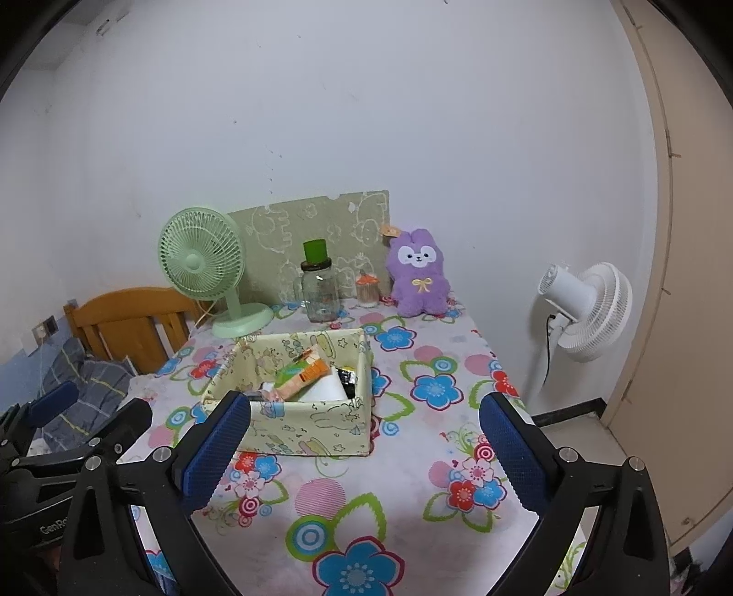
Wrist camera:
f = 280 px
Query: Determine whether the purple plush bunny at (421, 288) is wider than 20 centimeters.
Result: No.
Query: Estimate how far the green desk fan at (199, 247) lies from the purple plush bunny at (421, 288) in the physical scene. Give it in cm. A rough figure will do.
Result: 49 centimeters.
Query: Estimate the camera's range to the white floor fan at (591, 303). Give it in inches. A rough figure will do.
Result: 22 inches.
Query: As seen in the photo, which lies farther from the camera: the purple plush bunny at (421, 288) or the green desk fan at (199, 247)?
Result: The purple plush bunny.
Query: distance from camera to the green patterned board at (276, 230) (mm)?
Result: 711 millimeters.
